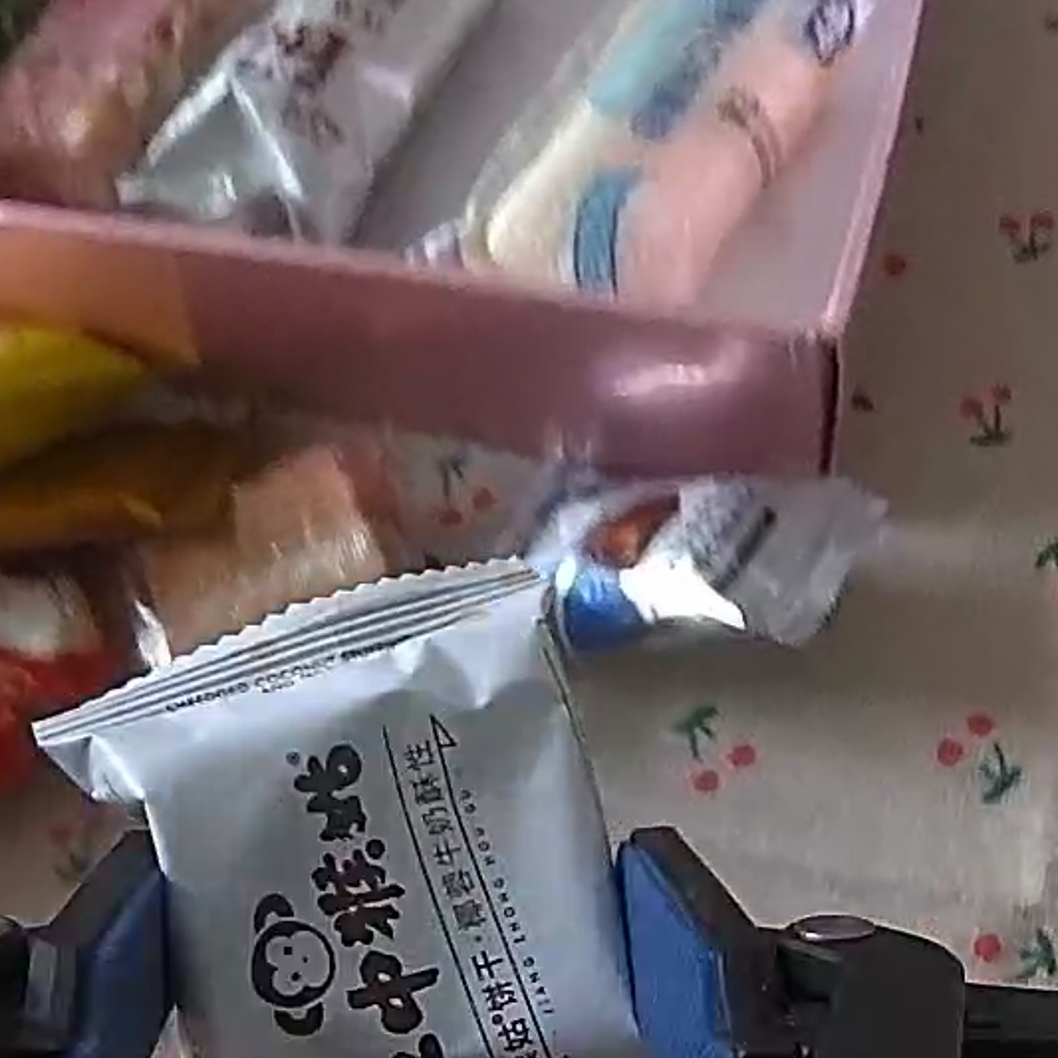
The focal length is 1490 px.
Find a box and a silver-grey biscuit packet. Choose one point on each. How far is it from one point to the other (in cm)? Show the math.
Box: pixel (237, 300), depth ≈ 23.1 cm
Silver-grey biscuit packet: pixel (399, 925), depth ≈ 12.3 cm
Gap in the image plane ≈ 7.3 cm
Depth gap = 23.1 - 12.3 = 10.8 cm
Straight-line distance = √(gap in the image plane² + depth gap²) = √(7.3² + 10.8²) = 13.0 cm
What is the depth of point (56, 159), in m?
0.264
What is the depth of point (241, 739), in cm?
12.9
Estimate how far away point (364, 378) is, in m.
0.238
